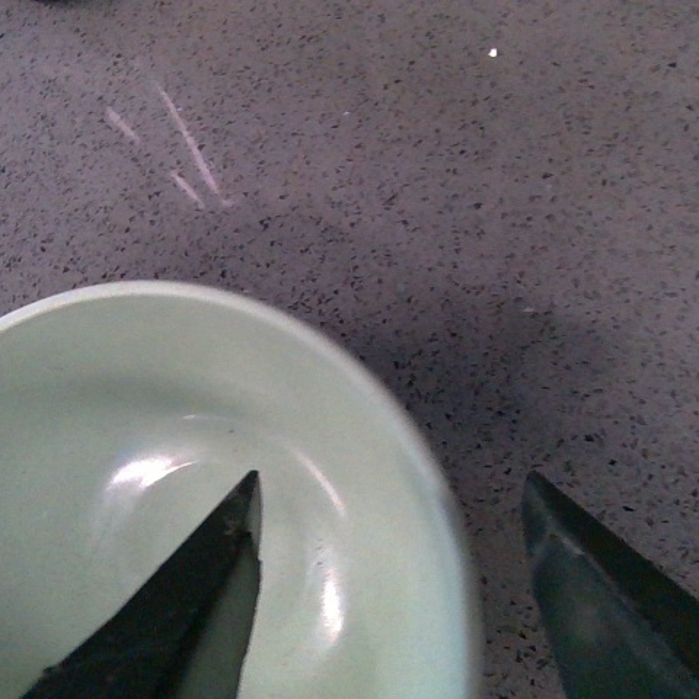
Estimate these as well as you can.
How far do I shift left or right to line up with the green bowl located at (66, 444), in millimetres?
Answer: left by 81
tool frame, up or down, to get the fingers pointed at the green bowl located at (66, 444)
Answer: down
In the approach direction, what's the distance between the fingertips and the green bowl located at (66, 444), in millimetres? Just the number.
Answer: 49
